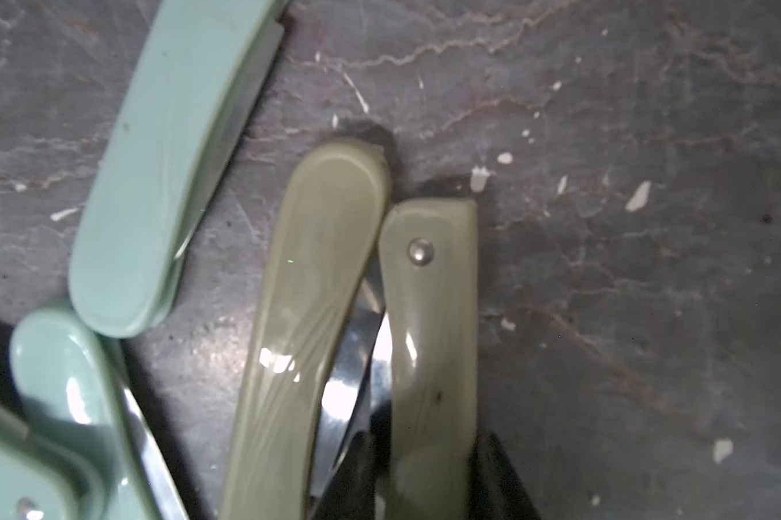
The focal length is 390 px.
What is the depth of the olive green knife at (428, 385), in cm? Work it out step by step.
Real span ≈ 1.8 cm
Opposite edges: (390, 385), (477, 386)
Span in pixels = sqrt((477 - 390)^2 + (386 - 385)^2) = 87 px
Depth = focal length * real span / span in pixels = 390 * 1.8 / 87 = 8.1 cm
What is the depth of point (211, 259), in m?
0.094
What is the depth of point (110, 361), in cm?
9.2
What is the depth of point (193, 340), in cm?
9.6
